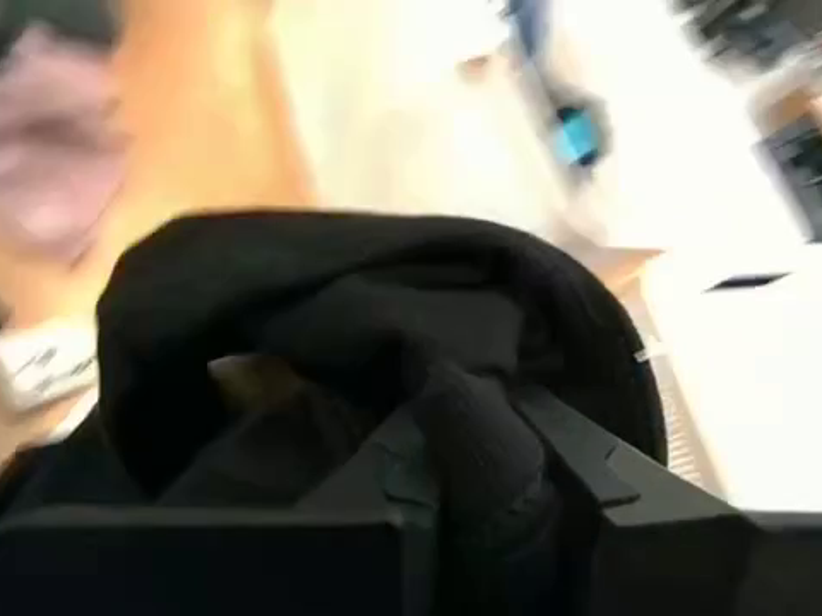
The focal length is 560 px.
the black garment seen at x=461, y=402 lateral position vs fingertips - 0.6cm to the left.
